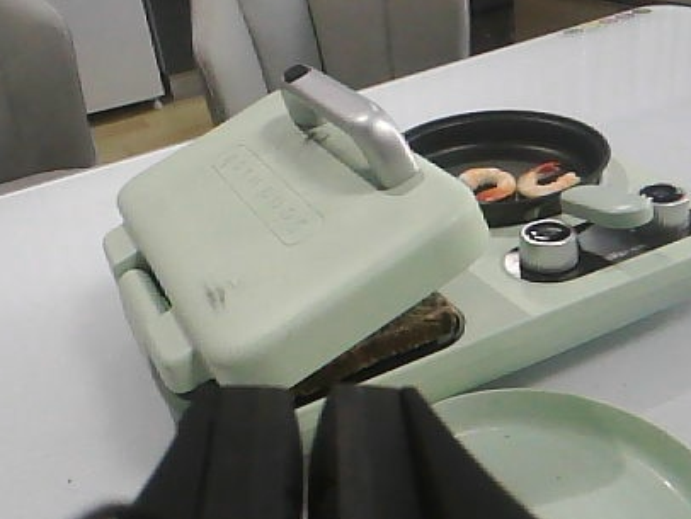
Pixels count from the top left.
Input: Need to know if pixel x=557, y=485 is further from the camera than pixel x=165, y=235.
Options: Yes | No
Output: No
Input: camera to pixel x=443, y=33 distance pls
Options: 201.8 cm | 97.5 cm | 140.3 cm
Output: 140.3 cm
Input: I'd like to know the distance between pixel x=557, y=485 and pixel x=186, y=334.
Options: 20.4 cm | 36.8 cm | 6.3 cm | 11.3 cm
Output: 20.4 cm
